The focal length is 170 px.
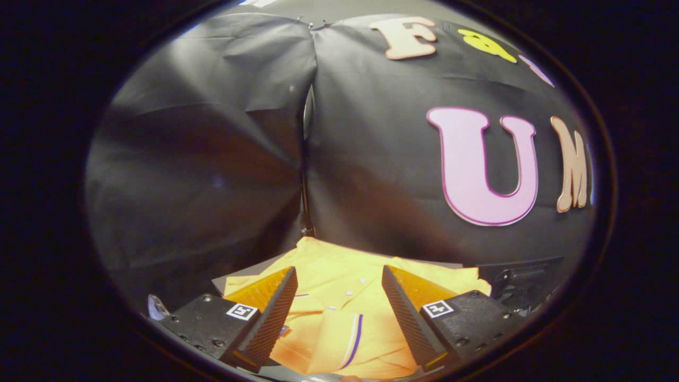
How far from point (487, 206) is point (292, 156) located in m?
0.491

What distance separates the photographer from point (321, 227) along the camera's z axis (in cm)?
47.5

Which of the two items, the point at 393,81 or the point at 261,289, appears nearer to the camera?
the point at 261,289

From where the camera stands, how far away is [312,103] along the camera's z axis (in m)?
0.431

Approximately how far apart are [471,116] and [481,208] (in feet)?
0.777

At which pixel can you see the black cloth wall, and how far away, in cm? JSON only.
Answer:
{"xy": [212, 159], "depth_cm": 27.6}

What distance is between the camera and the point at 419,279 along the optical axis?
10.9cm

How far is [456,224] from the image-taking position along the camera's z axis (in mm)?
316

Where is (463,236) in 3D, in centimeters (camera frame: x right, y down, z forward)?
(26.2, 9.8, 30.9)

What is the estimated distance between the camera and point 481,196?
0.285m

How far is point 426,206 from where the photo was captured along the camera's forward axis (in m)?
0.345

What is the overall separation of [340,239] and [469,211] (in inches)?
12.99

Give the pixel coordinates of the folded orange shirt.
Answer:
(339, 313)

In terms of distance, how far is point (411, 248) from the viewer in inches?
14.72

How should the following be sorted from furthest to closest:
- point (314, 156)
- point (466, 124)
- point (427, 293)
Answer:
point (314, 156), point (466, 124), point (427, 293)

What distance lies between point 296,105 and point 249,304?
501mm

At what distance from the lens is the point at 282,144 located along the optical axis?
404 mm

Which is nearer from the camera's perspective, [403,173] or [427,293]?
[427,293]

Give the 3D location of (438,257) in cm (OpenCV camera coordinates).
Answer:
(21.9, 15.8, 34.3)
